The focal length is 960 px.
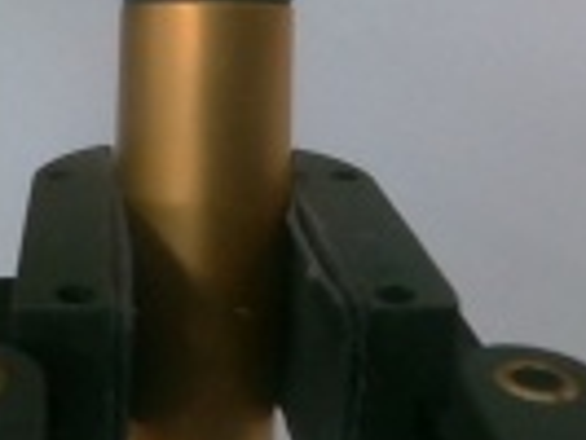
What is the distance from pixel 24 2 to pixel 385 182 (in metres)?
0.13

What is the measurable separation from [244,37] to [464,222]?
15.5cm

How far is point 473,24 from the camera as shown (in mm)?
263

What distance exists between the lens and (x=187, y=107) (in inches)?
3.00

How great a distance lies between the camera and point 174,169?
7.7 centimetres

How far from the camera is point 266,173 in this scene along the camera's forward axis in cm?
8.0

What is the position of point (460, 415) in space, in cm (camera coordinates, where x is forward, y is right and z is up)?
(6.8, 1.1, -1.3)

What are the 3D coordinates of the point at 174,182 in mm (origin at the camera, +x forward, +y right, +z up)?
(78, -10, 3)

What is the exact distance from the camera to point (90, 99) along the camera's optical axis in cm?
26.0

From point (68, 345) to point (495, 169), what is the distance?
0.18 meters

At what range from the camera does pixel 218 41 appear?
0.07 meters

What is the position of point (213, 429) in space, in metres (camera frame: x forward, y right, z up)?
(0.084, -0.007, -0.018)

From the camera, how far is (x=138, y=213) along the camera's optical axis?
8.0 cm

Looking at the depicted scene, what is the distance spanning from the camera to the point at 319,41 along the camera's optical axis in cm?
26.5

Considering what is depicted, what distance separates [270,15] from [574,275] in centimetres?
15.2

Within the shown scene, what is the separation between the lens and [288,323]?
8.3cm
